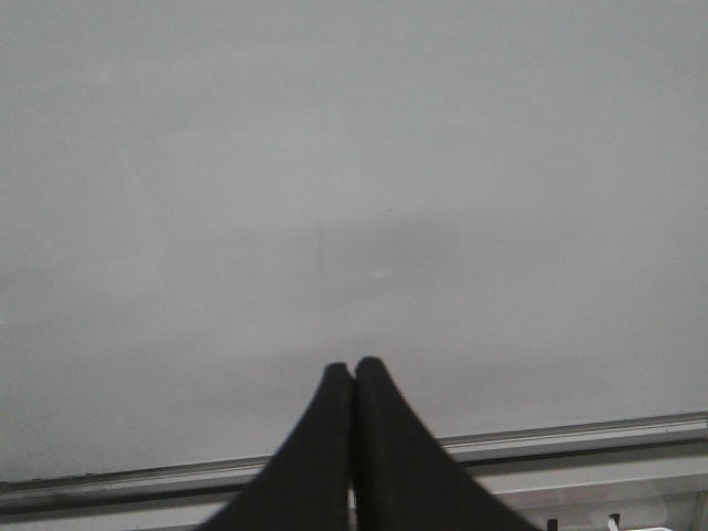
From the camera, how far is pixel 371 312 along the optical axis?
0.838ft

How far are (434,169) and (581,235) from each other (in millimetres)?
73

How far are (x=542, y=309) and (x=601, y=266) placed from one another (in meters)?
0.032

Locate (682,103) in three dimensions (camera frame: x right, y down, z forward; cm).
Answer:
(12.2, -5.7, 20.5)

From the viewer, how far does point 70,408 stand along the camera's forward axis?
295 mm

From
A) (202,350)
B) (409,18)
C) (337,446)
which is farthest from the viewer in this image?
(202,350)

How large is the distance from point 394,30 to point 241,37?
5.4cm

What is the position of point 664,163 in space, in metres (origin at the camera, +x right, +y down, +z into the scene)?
(0.122, -0.036, 0.218)

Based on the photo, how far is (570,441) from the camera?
0.299 m

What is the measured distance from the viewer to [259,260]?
23.9 cm

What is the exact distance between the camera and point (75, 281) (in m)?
0.247

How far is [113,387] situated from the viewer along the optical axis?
28.5 centimetres

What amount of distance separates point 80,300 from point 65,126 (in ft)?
0.279

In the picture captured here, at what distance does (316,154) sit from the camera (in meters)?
0.212

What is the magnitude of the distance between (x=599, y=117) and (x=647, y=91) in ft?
0.062

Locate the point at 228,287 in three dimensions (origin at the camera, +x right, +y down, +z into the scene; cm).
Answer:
(-5.9, 1.5, 24.7)

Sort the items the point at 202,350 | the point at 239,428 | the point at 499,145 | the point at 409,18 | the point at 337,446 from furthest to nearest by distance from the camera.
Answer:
1. the point at 239,428
2. the point at 202,350
3. the point at 499,145
4. the point at 409,18
5. the point at 337,446

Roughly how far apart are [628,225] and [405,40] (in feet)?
0.407

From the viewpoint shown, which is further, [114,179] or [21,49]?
[114,179]

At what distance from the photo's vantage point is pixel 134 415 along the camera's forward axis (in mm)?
297

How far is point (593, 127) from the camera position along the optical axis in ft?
0.691

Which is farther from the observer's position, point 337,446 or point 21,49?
point 21,49

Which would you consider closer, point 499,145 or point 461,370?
point 499,145
